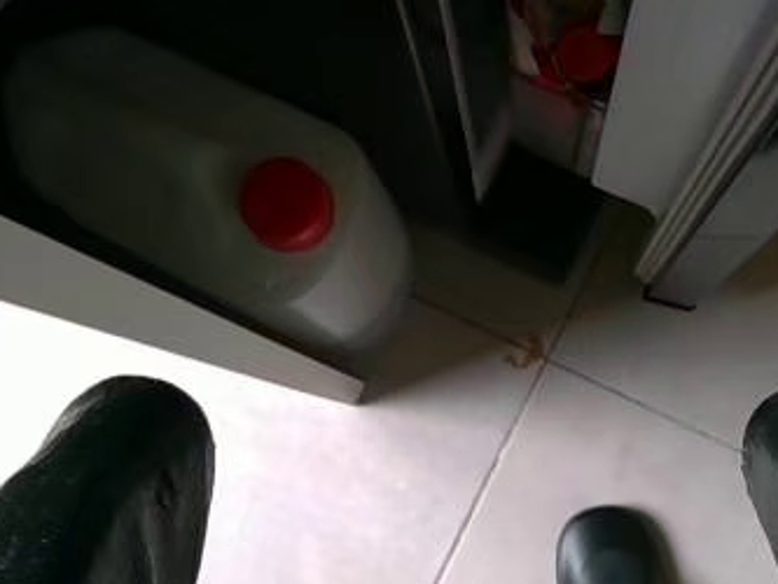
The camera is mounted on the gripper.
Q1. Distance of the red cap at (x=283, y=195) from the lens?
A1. ~43.7 cm.

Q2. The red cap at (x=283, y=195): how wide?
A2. ~4.2 cm.

